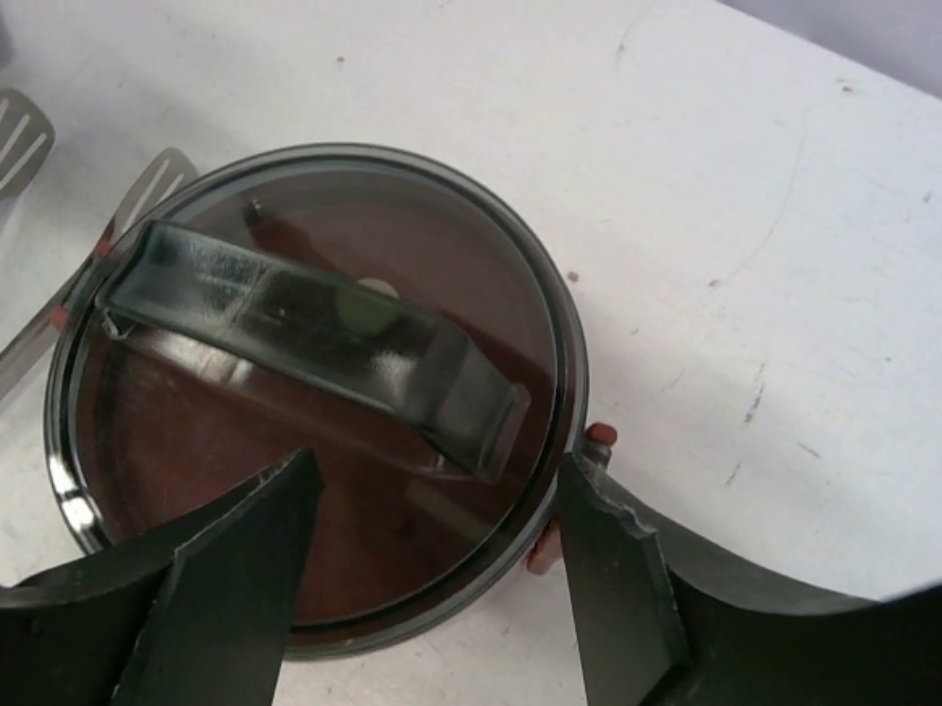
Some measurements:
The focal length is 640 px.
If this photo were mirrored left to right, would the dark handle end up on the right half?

Yes

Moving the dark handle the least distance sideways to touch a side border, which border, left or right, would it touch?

Left

